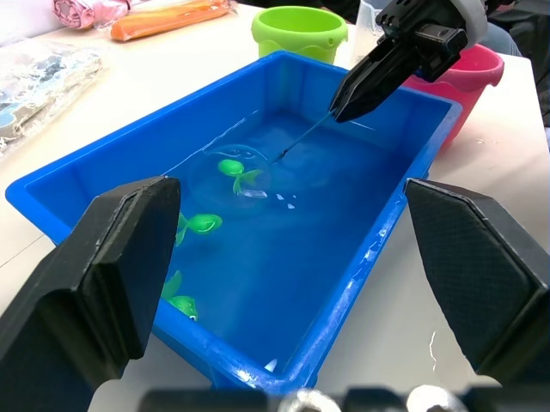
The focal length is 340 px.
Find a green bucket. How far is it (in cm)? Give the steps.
Location: (276, 33)
Edges: (251, 28), (346, 37)
Apparent size = sqrt((346 - 251)^2 + (37 - 28)^2) = 95 px
True size: about 11.5 cm
Distance from the camera = focal length * true size / apparent size = 340 * 11.5 / 95 = 41.2 cm
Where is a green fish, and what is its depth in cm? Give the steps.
Location: (232, 167)
Edges: (234, 159), (249, 184)
Apparent size = sqrt((249 - 234)^2 + (184 - 159)^2) = 29 px
True size: about 2.7 cm
Distance from the camera = focal length * true size / apparent size = 340 * 2.7 / 29 = 31.7 cm
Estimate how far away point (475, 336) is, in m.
0.068
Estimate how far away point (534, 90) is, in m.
0.508
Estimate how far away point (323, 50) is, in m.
0.392
